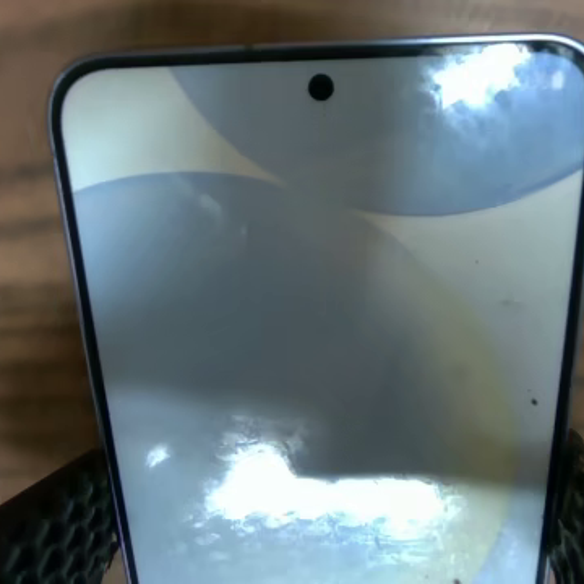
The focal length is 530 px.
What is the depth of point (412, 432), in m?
0.08
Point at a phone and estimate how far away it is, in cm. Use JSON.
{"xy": [330, 193], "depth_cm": 7.4}
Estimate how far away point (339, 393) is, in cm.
8.3
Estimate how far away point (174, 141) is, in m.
0.07
